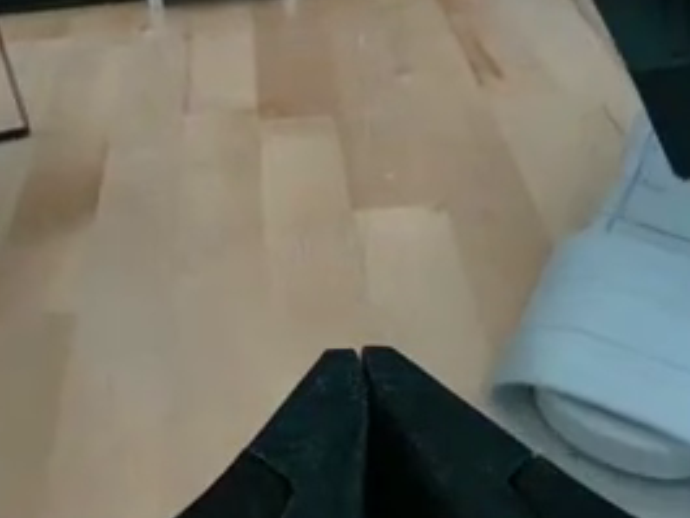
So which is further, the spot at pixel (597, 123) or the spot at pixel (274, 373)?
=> the spot at pixel (597, 123)
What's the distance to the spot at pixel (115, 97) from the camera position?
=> 556 mm
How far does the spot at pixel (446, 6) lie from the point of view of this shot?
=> 646 mm
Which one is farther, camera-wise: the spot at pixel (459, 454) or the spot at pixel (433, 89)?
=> the spot at pixel (433, 89)
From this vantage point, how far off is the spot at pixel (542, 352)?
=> 313 mm
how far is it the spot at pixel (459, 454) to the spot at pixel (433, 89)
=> 492 mm
